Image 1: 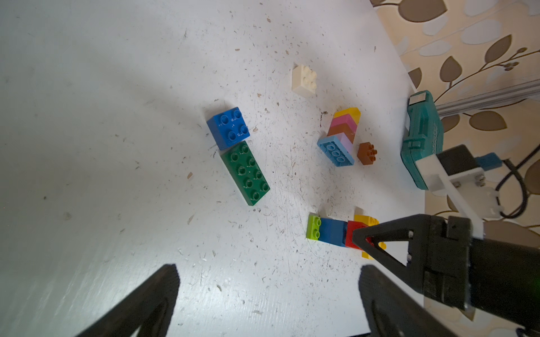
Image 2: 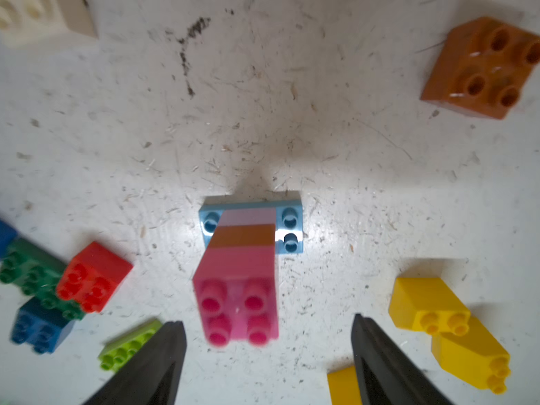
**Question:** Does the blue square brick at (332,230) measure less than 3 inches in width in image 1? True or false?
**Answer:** true

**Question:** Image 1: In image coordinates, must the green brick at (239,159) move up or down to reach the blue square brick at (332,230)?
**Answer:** down

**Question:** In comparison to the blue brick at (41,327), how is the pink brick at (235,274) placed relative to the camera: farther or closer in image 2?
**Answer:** closer

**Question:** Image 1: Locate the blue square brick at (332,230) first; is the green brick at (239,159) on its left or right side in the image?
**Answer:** left

